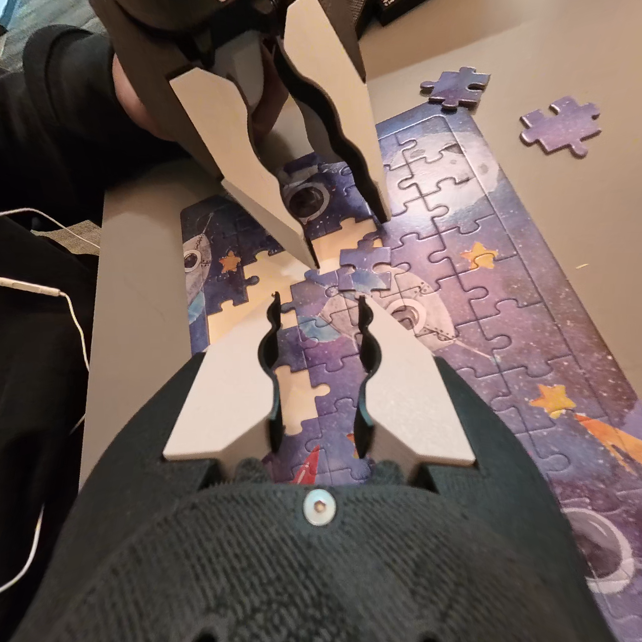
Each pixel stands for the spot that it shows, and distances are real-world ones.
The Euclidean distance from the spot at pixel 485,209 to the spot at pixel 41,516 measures 32.5 centimeters.
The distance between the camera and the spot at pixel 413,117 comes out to 18.0 centimeters.
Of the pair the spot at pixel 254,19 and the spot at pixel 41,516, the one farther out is the spot at pixel 41,516.
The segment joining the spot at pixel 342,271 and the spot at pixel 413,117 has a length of 11.7 centimeters.
